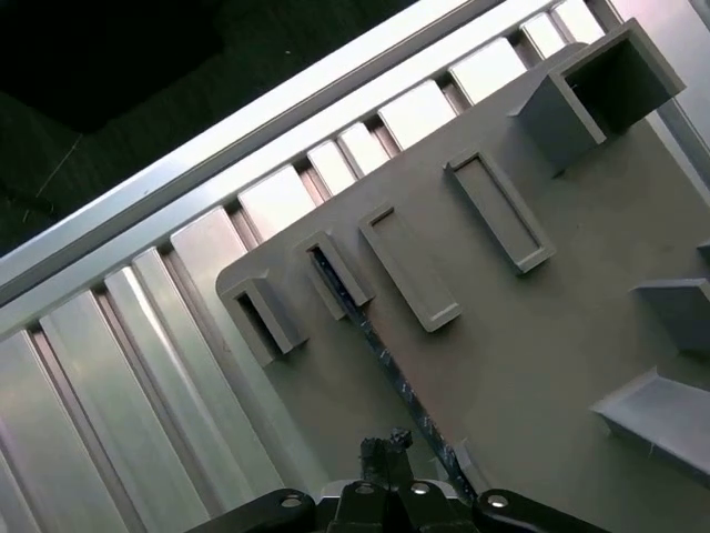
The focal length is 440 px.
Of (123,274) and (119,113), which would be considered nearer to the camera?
(123,274)

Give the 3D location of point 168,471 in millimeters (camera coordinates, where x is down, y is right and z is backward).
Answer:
(96, -90, -211)

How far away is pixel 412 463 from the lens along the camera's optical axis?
0.20 m

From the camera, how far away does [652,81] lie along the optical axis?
16.2cm

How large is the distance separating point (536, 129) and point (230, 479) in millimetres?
213

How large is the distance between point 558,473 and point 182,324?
186mm

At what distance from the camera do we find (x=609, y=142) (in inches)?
7.71

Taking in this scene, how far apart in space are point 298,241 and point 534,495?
0.508 feet

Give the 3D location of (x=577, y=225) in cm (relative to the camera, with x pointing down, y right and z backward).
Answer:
(-2.1, 10.0, -19.5)

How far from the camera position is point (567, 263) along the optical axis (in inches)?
7.65

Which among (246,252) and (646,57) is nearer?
(646,57)

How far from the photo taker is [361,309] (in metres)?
0.19

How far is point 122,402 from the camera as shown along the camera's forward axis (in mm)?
214

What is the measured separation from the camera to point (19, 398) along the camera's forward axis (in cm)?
21.7

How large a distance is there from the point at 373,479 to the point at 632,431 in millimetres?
105

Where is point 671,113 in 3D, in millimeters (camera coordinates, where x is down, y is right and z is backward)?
(-73, 147, -201)

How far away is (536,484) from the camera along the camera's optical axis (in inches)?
7.57

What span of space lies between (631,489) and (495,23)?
0.22m

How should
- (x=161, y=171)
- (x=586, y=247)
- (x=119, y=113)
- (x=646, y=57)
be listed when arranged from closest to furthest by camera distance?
(x=646, y=57), (x=586, y=247), (x=161, y=171), (x=119, y=113)

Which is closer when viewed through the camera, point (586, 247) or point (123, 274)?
point (586, 247)

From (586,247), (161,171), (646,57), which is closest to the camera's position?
(646,57)

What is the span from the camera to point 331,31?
3.509 ft

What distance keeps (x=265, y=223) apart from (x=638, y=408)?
0.18 metres
